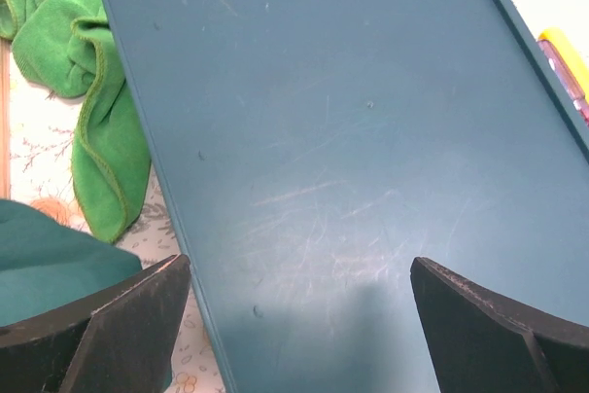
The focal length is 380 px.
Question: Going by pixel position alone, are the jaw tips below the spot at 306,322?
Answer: No.

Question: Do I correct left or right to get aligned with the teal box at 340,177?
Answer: For the teal box at 340,177, it's right.

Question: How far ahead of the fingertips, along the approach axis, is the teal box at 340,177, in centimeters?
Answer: 5.6 cm in the pointing direction.

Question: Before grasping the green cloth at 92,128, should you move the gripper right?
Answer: no

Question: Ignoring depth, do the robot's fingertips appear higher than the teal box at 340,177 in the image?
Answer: No.

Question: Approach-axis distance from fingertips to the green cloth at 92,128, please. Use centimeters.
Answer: That'd be 18.3 cm.

